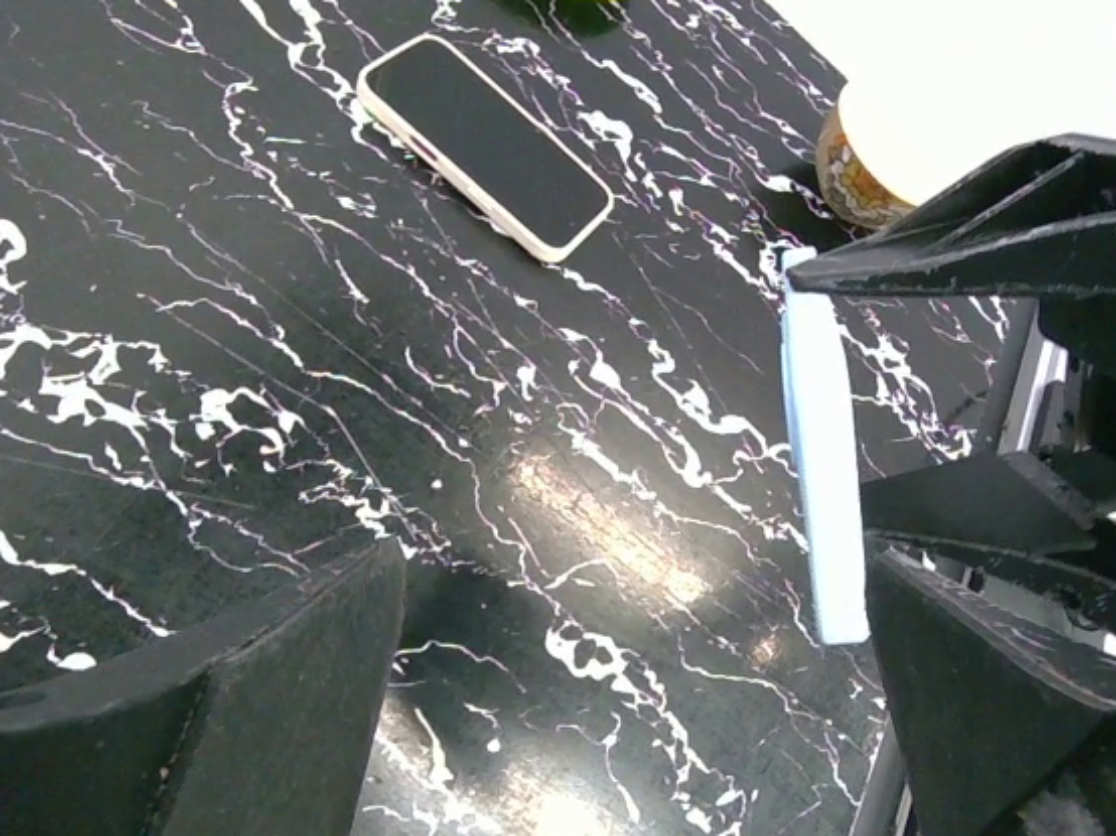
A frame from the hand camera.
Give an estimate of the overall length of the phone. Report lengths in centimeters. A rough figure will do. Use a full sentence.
Along its longest axis, the phone measures 15 centimeters.
